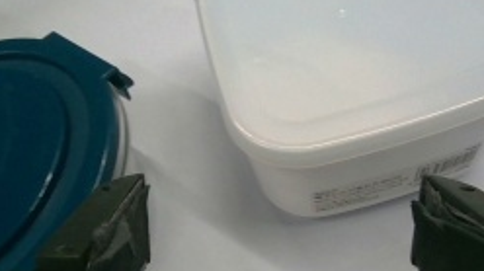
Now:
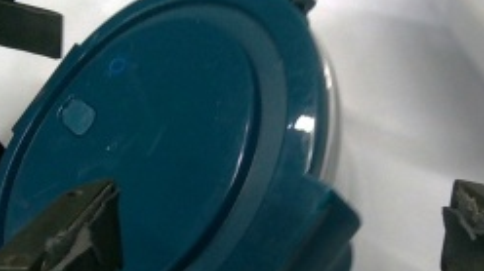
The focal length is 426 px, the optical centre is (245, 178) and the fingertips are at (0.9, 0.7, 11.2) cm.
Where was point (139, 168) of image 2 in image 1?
out of view
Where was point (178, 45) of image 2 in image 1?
[12, 93]
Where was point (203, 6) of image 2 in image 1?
[41, 66]
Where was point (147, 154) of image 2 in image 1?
out of view
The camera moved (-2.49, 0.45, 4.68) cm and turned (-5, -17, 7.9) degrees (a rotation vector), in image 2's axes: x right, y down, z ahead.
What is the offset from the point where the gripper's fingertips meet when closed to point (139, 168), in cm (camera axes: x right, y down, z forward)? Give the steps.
In image 1: out of view, so can't triangulate
Estimated depth ≈ 13.5 cm
Right of the camera = (x − centre x) × depth / focal length = (139 − 245) × 13.5 / 426 = -3.4 cm
Down from the camera = (y − centre y) × depth / focal length = (168 − 178) × 13.5 / 426 = -0.3 cm
From the fingertips = (right, down, depth) − fingertips = (-3.4, -0.3, 13.5) − (0.9, 0.7, 11.2) = (-4.3, -1.0, 2.3) cm
If I closed now, would that point be between the fingertips? no
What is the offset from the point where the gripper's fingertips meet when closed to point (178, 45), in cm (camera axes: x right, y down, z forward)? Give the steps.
In image 1: (12, 93)
Lens distortion: small
Corrected for the turn = (12, 93) rotated by (5, 17, -7.9) degrees = (144, 87)
Shift in y = 87 − 45 = 42 px
Pixels from centre = 87 − 178 = -91 px
Depth = (focal length × move down − pixels from centre × move ahead) / shift = (426 × 0.45 − (-91) × 4.68) / 42 = (191.7 − (-425.88)) / 42 = 617.58 / 42 = 14.7 cm
Right of the camera = (x − centre x) × depth / focal length = (178 − 245) × 14.7 / 426 = -2.3 cm
Down from the camera = (y − centre y) × depth / focal length = (45 − 178) × 14.7 / 426 = -4.6 cm
From the fingertips = (right, down, depth) − fingertips = (-2.3, -4.6, 14.7) − (0.9, 0.7, 11.2) = (-3.2, -5.3, 3.5) cm
If I closed now, would that point be between the fingertips? no
